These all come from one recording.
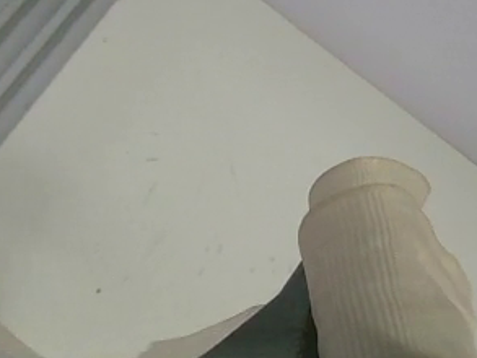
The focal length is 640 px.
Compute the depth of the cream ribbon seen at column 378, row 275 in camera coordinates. 9.5 centimeters
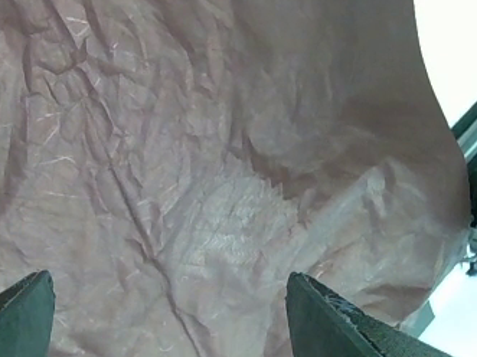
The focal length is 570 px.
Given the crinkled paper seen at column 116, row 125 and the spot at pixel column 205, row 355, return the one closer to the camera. The crinkled paper seen at column 116, row 125
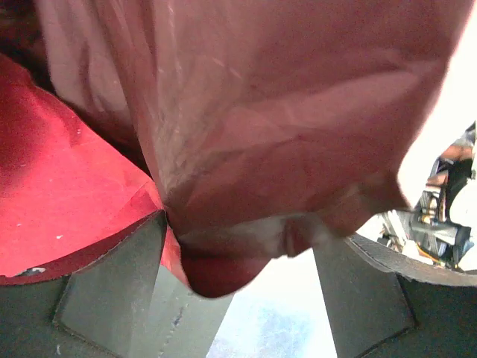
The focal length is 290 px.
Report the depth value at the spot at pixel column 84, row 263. 8.1 centimeters
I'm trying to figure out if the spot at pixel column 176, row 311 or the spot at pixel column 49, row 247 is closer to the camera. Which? The spot at pixel column 49, row 247
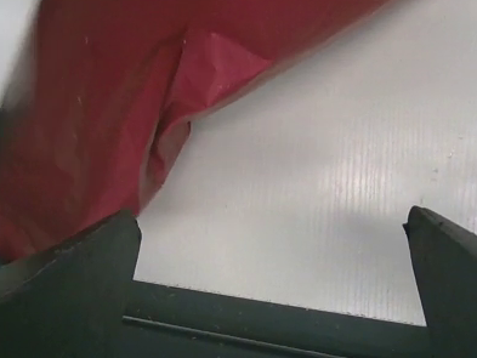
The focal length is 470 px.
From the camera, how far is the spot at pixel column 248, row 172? 37.9 centimeters
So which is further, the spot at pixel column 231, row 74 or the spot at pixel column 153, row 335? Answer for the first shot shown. The spot at pixel column 231, row 74
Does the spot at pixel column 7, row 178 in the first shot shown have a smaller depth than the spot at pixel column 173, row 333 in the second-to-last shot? No
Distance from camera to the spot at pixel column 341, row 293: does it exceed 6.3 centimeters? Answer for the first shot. Yes
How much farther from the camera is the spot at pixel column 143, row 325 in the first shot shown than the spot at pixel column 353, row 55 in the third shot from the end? 12.5 centimeters
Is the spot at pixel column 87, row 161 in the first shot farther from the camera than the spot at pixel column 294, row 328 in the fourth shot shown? Yes
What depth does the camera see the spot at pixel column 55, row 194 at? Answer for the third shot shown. 19.3 centimeters
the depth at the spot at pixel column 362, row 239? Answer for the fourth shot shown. 34.8 centimeters
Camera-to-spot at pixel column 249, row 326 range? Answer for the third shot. 38.1 centimeters
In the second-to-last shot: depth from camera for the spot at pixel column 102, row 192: 21.4 centimeters
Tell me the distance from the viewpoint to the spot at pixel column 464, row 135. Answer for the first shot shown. 67.5 centimeters
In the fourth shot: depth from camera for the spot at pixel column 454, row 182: 32.5 centimeters
